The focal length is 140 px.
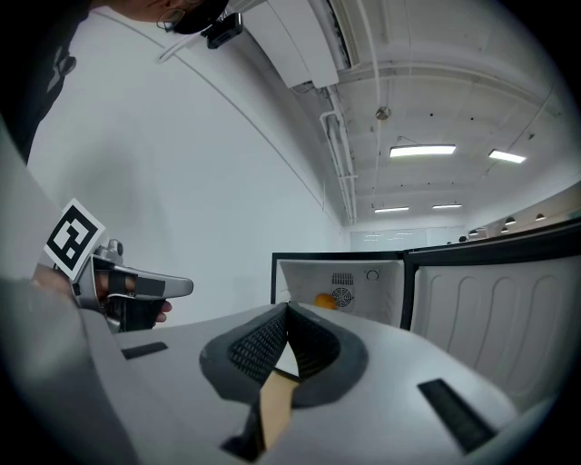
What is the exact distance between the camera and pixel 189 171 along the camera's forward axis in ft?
1.47

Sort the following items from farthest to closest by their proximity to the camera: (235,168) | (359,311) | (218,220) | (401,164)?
(401,164)
(235,168)
(218,220)
(359,311)

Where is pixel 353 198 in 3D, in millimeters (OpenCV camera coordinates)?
(1504, -816, 3067)

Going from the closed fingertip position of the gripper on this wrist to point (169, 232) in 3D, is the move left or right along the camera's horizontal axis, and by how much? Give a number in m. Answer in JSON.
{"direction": "left", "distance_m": 0.414}

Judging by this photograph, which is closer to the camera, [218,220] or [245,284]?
[218,220]

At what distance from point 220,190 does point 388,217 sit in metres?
5.08

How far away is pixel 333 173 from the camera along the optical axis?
9.288ft

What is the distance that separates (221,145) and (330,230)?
244.6cm

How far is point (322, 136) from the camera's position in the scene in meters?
2.11

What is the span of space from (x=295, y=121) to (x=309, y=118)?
592 millimetres

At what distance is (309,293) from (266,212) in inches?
22.70

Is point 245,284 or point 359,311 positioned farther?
point 245,284

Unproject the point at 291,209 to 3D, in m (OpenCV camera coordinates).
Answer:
(0.009, -0.211, 1.240)

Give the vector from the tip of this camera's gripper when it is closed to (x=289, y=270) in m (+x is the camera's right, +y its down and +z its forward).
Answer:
(0.001, 0.084, 0.380)

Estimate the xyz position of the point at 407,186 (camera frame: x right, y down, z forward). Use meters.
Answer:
(3.273, -1.290, 3.067)

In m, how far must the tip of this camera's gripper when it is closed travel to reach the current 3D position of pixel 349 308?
0.49

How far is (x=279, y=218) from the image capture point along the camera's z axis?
1.03 metres

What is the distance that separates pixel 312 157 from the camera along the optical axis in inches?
76.52

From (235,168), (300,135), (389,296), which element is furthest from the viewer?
(300,135)

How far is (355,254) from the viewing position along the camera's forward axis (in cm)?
32.8

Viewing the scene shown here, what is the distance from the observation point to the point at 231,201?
2.099ft

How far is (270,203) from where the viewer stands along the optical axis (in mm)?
939

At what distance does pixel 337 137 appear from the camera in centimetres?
158.7

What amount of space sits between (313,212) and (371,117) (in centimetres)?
195.0

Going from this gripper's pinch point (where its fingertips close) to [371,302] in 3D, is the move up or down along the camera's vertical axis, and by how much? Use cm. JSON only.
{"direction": "down", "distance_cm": 21.3}

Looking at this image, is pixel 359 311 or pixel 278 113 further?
pixel 278 113

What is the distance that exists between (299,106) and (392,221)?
4376mm
